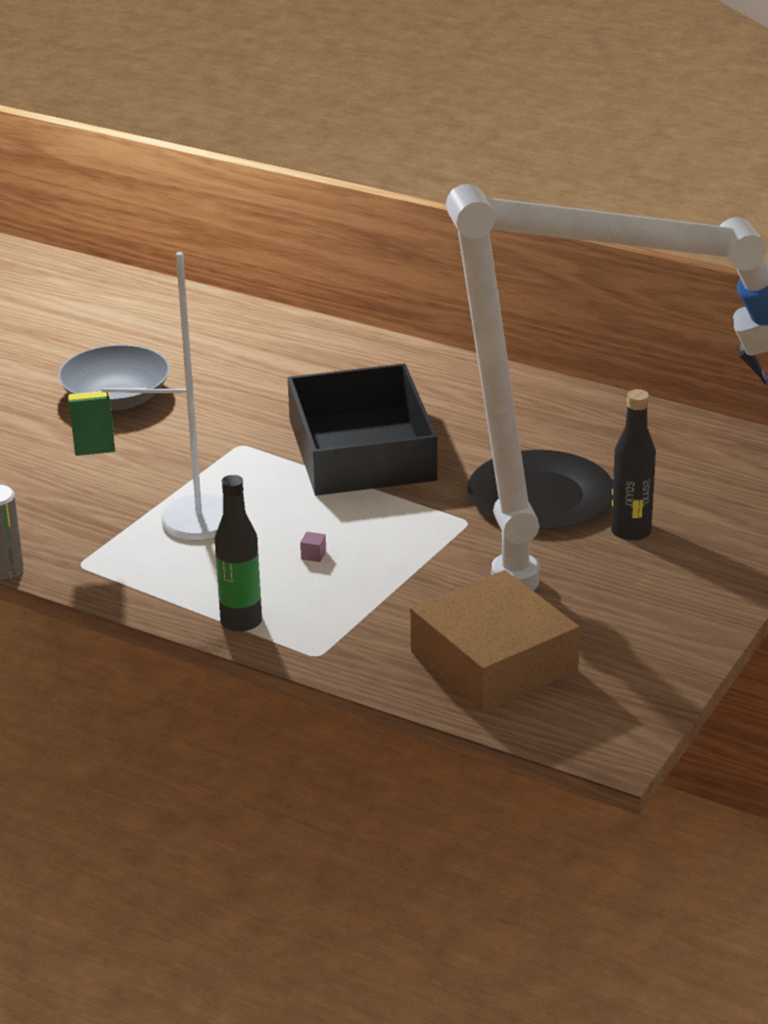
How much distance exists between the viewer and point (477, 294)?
293.9 centimetres

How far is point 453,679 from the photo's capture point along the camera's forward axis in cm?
301.3

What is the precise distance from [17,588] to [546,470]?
833 millimetres

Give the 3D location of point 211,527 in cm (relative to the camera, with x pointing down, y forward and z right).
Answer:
(2.3, 333.7, -25.6)

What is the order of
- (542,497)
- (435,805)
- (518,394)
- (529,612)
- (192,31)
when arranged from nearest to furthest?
1. (529,612)
2. (542,497)
3. (518,394)
4. (435,805)
5. (192,31)

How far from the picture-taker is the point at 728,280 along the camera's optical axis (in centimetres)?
348.8

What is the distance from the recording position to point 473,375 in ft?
12.259

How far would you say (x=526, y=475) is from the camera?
346.2cm

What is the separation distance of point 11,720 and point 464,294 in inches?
49.02

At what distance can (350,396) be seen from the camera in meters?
3.619

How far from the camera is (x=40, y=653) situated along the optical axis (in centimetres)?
444.6

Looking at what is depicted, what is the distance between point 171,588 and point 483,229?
73.2 cm

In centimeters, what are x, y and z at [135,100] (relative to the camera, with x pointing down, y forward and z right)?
(-124.9, 681.3, -75.4)

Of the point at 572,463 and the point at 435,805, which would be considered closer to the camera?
the point at 572,463

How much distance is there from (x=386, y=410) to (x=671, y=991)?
3.442 ft

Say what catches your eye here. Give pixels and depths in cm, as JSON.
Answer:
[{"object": "bottle", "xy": [237, 561], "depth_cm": 307.4}, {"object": "cube", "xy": [313, 546], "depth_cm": 326.7}]

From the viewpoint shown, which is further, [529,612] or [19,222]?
[19,222]

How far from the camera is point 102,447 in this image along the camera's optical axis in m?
3.280
